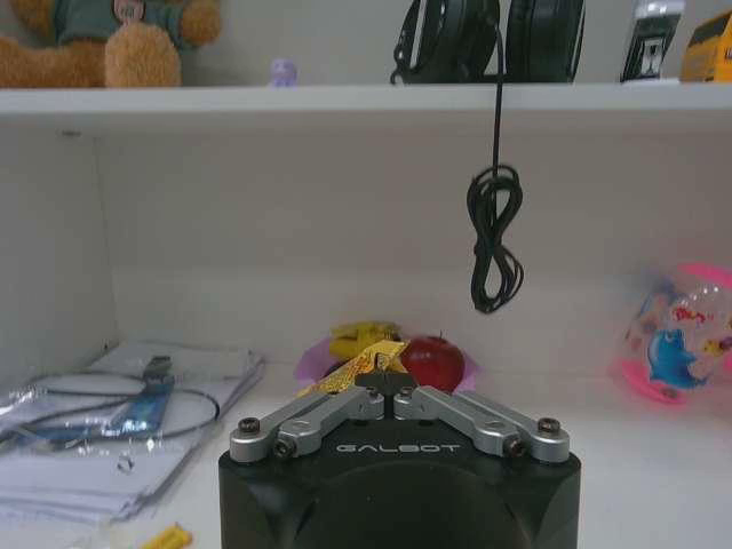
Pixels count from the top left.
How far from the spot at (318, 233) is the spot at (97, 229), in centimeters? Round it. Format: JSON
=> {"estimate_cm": 32}
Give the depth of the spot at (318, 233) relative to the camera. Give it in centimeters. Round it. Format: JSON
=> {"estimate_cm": 63}
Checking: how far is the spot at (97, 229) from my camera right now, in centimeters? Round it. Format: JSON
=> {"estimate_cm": 64}
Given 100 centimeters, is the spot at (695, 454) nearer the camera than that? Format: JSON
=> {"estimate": true}
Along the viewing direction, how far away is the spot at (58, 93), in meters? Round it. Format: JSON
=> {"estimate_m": 0.38}
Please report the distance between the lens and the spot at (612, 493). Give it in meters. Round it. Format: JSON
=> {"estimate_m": 0.41}
